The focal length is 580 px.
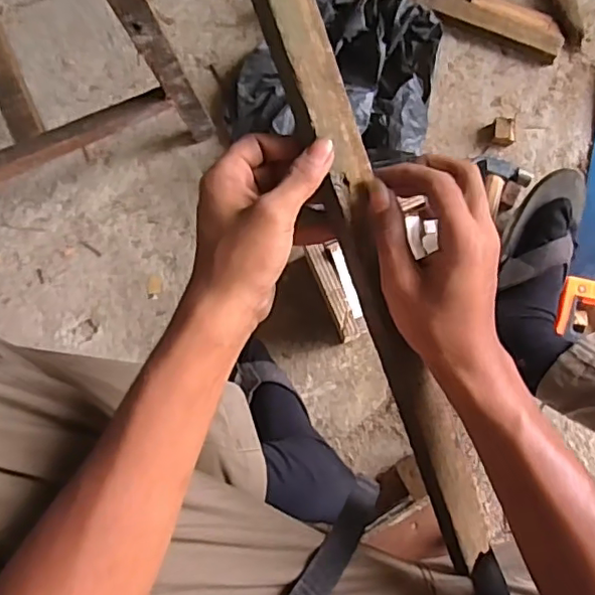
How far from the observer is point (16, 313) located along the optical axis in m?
0.758

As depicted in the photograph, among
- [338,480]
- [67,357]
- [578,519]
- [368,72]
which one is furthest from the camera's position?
[368,72]

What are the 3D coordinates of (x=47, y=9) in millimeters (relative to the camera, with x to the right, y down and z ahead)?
(-314, -371, 798)

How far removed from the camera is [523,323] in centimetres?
65.7

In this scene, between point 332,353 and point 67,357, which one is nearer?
point 67,357

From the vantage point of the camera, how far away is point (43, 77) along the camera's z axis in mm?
800

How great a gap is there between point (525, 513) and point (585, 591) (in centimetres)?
5.4

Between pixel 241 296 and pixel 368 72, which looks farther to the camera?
pixel 368 72

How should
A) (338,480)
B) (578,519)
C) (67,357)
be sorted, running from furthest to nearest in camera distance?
(338,480)
(67,357)
(578,519)

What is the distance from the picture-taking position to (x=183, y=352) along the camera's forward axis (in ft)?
1.112

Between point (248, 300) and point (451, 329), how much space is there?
0.406 feet

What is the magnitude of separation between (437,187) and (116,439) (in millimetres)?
233

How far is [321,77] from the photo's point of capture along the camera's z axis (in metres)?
0.364

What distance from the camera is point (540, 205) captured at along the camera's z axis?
66.2 centimetres

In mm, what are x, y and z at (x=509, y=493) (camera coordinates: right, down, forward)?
(137, 126, 353)

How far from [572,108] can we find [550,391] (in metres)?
0.397

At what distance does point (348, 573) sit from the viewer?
16.04 inches

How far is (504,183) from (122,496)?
0.593 meters

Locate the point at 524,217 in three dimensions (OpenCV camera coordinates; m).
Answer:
(0.277, -0.096, 0.668)

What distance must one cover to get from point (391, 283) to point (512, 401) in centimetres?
10.6

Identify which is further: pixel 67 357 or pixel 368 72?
pixel 368 72

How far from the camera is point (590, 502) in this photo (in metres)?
0.329

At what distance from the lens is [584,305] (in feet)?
2.393
